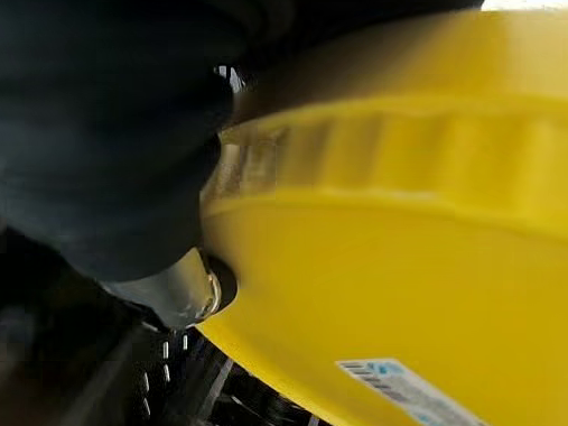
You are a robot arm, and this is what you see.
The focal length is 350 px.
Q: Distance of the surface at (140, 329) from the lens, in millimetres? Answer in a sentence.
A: The depth of the surface at (140, 329) is 126 millimetres.
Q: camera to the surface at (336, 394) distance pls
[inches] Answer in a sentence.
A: The range from the camera to the surface at (336, 394) is 6.2 inches.
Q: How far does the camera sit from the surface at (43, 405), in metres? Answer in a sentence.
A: From the viewpoint of this photo, the surface at (43, 405) is 0.106 metres away.
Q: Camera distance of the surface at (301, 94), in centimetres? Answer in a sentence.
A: From the lens, the surface at (301, 94) is about 6.8 centimetres away.
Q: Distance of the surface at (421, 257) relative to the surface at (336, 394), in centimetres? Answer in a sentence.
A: The vector from the surface at (336, 394) to the surface at (421, 257) has a length of 11.0 centimetres.
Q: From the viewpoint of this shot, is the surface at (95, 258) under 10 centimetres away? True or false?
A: True
